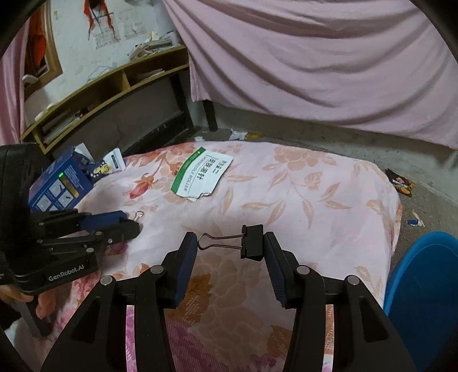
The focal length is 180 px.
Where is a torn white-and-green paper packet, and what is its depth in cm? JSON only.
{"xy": [203, 174], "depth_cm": 19.8}
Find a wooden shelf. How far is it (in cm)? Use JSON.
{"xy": [100, 94], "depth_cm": 71.0}
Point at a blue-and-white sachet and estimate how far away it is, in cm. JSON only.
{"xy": [106, 167], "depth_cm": 26.4}
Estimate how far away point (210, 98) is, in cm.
106.3
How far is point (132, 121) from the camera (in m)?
1.084
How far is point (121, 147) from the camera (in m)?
1.081
